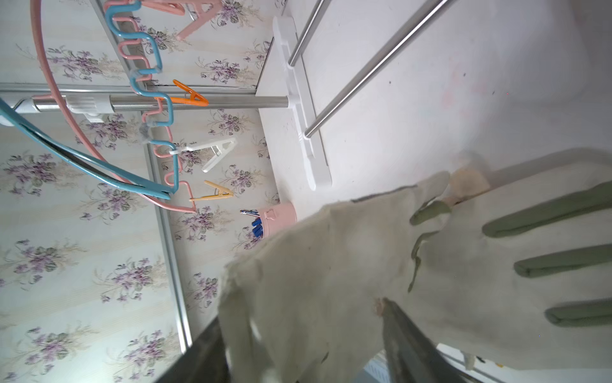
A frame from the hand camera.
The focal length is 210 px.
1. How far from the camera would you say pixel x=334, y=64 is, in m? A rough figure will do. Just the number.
0.40
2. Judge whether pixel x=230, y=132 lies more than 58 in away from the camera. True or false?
false
